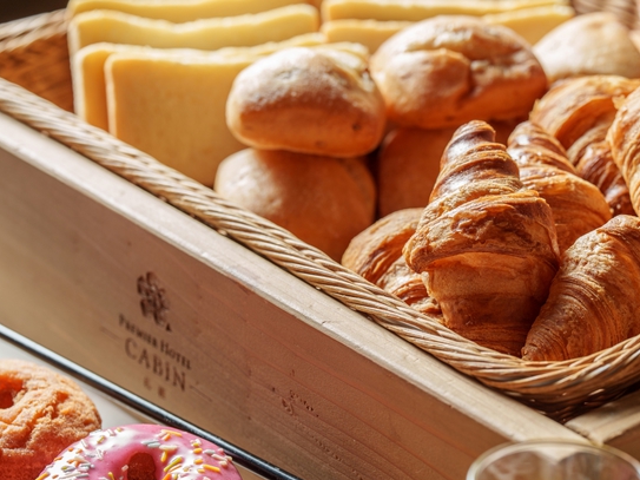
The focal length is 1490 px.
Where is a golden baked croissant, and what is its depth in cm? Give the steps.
Position in the image: (485, 243)
Edge pixels: (470, 123), (499, 349)
Apparent size = sqrt((499 - 470)^2 + (349 - 123)^2) = 228 px
Actual size ≈ 9.4 cm
Depth = focal length * actual size / apparent size = 1490 * 9.4 / 228 = 61.4 cm
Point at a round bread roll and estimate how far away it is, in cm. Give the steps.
Position in the image: (456, 73)
Edge pixels: (371, 73), (543, 73)
Apparent size = 543 - 371 = 172 px
Actual size ≈ 9.0 cm
Depth = focal length * actual size / apparent size = 1490 * 9.0 / 172 = 78.0 cm
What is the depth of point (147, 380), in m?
0.722
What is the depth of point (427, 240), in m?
0.604
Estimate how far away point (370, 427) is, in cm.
60.4
